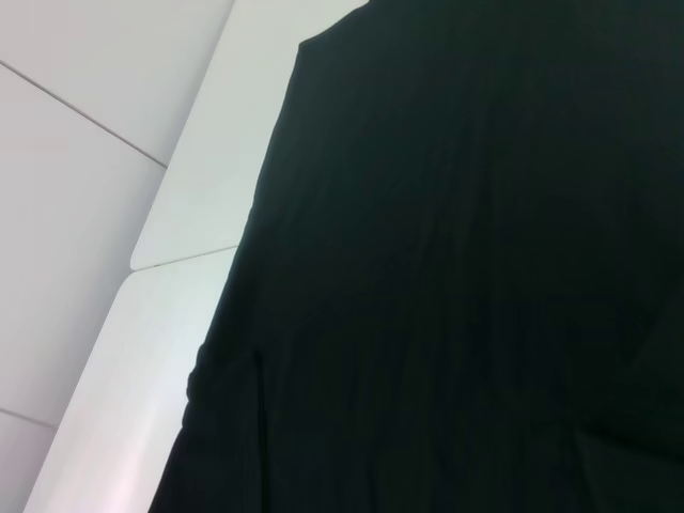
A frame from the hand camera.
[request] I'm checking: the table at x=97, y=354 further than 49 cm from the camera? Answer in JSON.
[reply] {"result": true}
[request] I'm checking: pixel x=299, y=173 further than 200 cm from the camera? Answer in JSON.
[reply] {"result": false}
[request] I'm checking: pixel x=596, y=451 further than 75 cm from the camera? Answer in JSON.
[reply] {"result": false}
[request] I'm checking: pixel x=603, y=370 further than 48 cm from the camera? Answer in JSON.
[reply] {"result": false}
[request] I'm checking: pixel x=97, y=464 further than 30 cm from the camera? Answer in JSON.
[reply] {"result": true}
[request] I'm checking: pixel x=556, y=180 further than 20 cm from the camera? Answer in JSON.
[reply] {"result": true}
